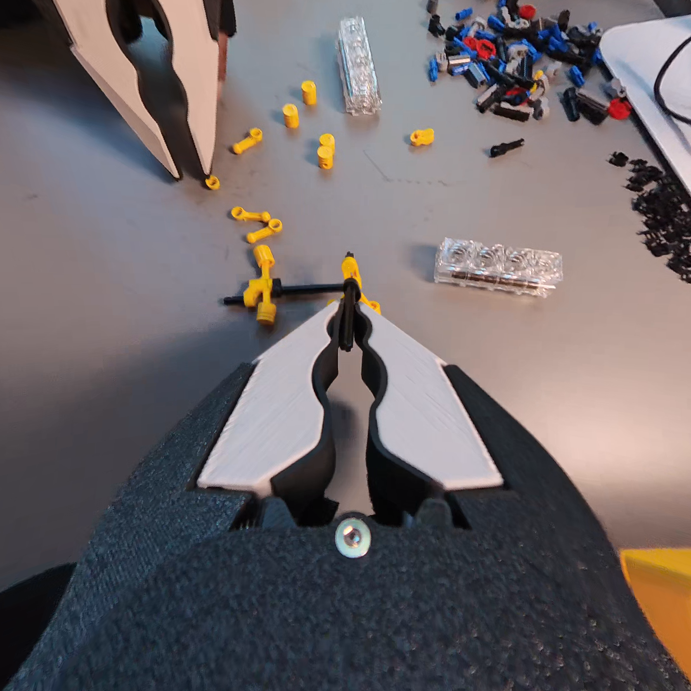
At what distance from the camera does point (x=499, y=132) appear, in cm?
about 21.2 cm

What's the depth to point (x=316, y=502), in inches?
about 6.0 in

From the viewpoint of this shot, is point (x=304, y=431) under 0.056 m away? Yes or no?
no

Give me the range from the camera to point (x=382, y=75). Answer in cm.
about 22.5 cm

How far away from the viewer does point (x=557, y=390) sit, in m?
about 0.168 m

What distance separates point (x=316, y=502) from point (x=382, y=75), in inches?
about 11.3 in

